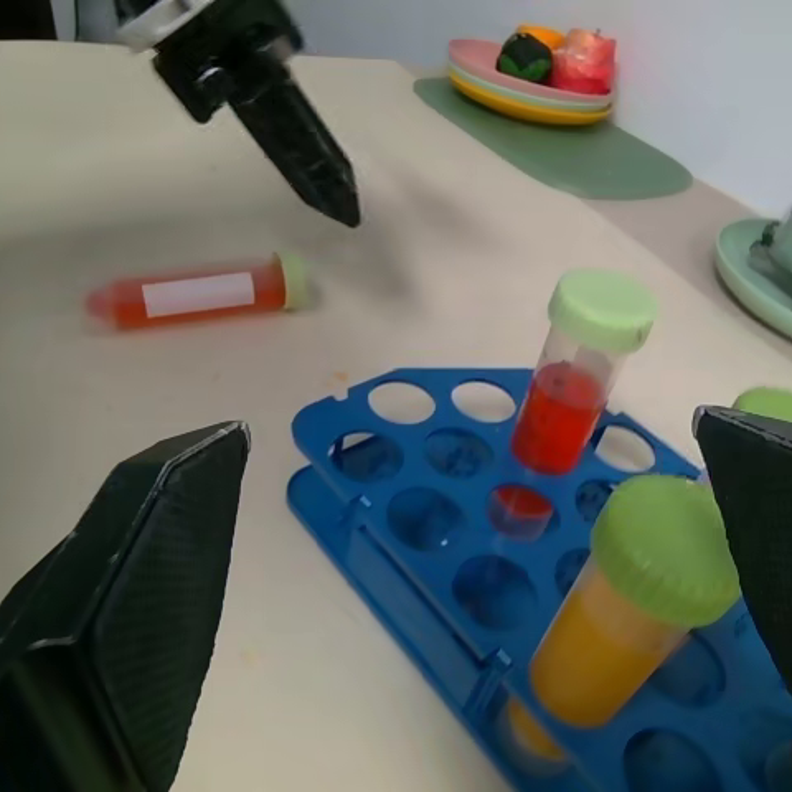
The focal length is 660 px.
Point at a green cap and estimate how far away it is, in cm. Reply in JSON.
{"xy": [659, 537], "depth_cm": 13.8}
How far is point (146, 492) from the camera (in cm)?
7.0
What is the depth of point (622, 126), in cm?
72.5
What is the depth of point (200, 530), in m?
0.079
